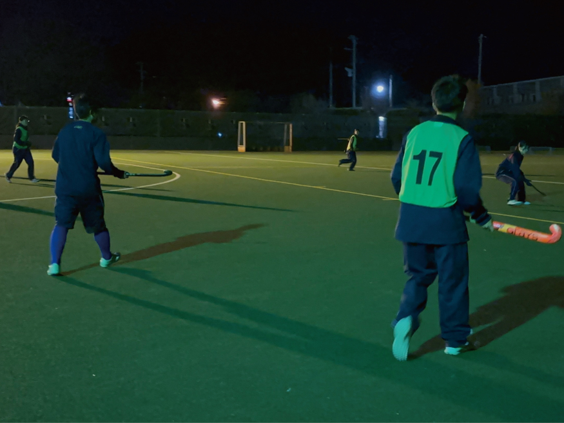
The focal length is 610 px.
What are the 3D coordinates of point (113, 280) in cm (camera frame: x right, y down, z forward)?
(-169, 69, 618)

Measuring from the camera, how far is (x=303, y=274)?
6.51m

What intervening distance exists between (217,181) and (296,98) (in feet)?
170

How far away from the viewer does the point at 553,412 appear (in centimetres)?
336

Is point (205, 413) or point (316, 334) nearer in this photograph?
point (205, 413)

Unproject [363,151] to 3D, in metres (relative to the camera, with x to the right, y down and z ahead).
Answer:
(5.86, -4.27, 43.94)

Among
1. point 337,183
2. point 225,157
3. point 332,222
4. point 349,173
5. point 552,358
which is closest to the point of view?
point 552,358

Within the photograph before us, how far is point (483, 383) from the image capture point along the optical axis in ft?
12.3

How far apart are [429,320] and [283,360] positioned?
4.86 ft

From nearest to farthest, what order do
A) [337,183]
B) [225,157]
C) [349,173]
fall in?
[337,183] < [349,173] < [225,157]

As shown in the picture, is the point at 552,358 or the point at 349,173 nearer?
the point at 552,358

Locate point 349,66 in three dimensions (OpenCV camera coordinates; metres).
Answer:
(7.31, -15.77, 66.86)

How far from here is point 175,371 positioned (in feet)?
12.8

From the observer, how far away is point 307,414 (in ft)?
10.9

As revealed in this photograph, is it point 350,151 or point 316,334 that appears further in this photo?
point 350,151

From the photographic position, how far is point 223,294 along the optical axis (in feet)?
18.7

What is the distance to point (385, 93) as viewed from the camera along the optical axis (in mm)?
69063

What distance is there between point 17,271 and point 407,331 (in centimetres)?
438

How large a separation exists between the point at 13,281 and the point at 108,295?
1168 mm

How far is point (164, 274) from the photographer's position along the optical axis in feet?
21.2

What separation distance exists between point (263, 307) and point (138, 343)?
1.25 metres

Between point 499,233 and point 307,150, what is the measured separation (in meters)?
35.7

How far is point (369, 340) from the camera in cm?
450
